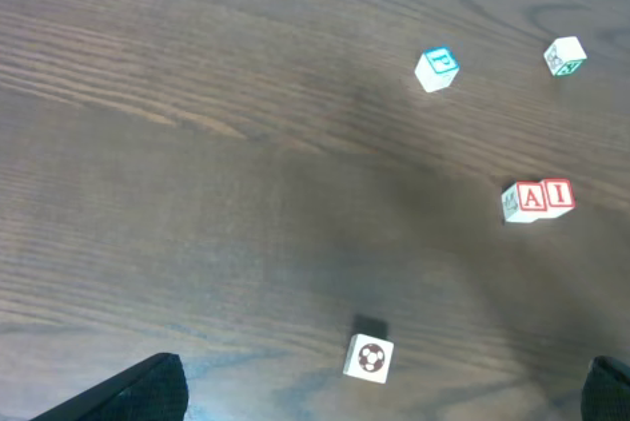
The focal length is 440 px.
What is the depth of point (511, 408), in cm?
37.2
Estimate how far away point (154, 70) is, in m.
0.40
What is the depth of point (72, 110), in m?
0.37
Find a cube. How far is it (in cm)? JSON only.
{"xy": [438, 67], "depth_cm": 43.4}
